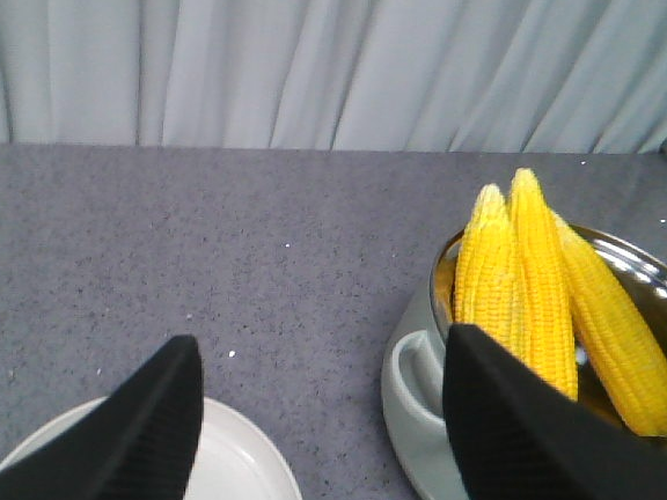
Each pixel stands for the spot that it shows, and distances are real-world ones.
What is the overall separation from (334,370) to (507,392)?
408 mm

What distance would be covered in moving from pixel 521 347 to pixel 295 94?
0.407m

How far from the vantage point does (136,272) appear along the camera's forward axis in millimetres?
522

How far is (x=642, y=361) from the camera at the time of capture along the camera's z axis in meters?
0.425

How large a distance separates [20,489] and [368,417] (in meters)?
0.417

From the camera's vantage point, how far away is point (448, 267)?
1.379ft

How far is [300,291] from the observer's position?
550mm

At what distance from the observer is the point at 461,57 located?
723 millimetres

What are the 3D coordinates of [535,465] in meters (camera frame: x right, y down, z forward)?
(0.027, 0.029, 0.080)

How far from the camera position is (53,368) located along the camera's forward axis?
17.11 inches

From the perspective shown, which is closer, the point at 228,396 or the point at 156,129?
the point at 228,396

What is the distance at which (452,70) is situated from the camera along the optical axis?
0.732m

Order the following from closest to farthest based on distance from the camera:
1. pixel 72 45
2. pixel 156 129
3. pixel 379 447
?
pixel 379 447, pixel 72 45, pixel 156 129

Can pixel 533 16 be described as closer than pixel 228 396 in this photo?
No

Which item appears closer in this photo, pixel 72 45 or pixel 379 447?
pixel 379 447

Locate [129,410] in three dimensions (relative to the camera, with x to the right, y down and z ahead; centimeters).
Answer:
(-3.0, 2.4, 8.6)

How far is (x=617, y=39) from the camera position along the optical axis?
780mm

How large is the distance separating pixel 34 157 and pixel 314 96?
1.037 ft

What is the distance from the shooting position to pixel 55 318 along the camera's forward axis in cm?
46.7

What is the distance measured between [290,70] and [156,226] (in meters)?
0.234

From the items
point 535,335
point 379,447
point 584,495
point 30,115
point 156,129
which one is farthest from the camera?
point 156,129

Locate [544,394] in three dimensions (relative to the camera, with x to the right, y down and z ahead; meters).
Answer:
(0.033, 0.022, 0.091)
